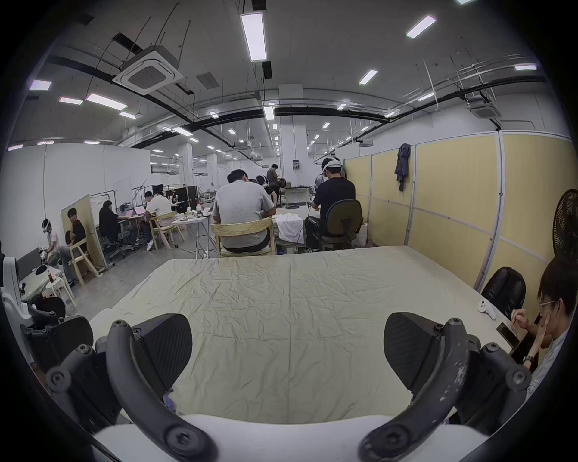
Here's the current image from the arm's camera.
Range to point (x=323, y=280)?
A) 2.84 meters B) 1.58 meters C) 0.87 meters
C
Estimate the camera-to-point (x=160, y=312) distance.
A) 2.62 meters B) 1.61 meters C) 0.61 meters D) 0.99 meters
C
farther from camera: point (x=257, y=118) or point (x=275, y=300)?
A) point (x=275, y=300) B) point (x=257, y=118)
B
